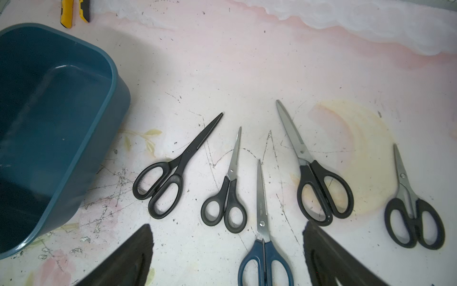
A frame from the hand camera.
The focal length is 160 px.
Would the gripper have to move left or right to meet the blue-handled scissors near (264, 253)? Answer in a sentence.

I'd say right.

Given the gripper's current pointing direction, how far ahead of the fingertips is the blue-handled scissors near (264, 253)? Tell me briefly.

2.4 in more.

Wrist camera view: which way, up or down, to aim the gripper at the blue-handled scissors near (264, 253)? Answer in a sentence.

Nudge it down.

